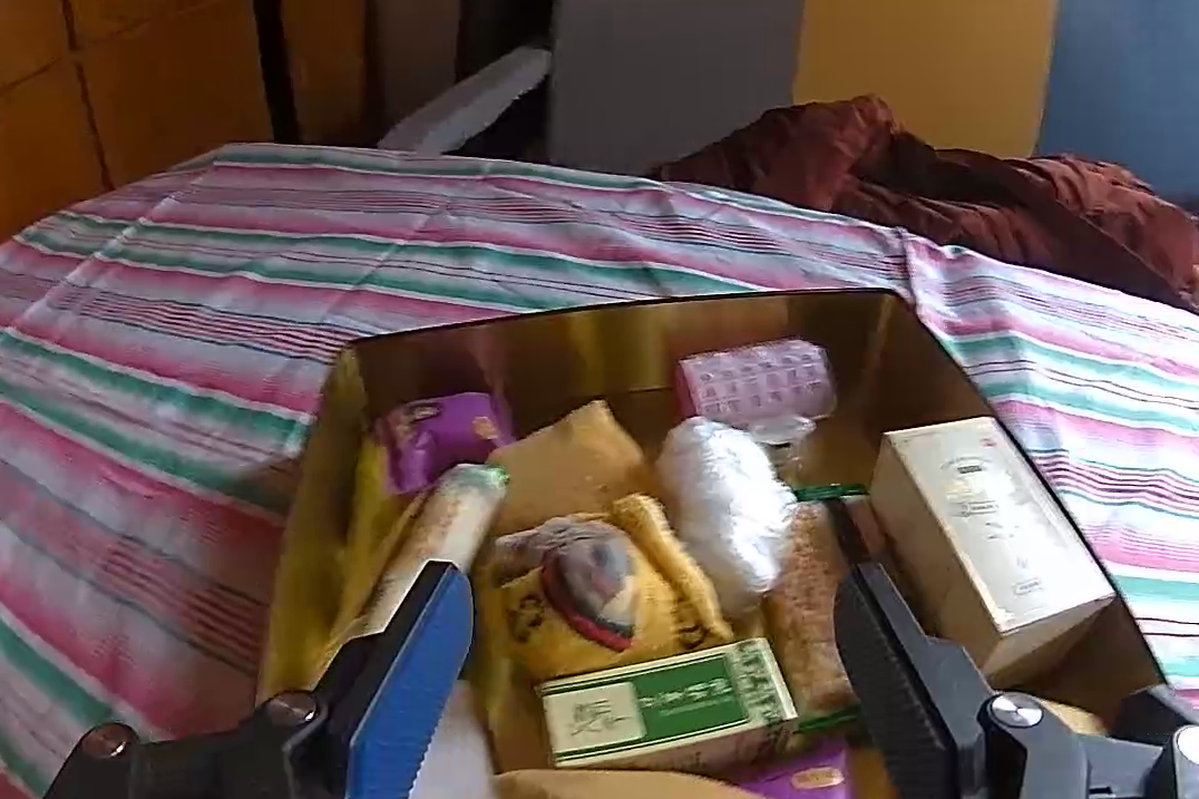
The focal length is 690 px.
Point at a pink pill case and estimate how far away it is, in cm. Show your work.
Position in the image: (756, 373)
Edge pixels: (678, 390), (831, 375)
Apparent size = √((831 - 678)² + (390 - 375)²) = 154 px
Actual size ≈ 7.1 cm
Depth = focal length × actual size / apparent size = 690 × 7.1 / 154 = 31.8 cm
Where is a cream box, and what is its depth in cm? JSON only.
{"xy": [984, 524], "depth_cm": 21.0}
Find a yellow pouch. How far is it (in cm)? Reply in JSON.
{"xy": [588, 591], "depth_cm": 18.6}
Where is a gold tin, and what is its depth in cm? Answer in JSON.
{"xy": [622, 323], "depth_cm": 31.5}
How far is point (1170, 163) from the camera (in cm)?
80.2
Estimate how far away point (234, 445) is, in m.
0.30
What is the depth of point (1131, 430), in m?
0.33
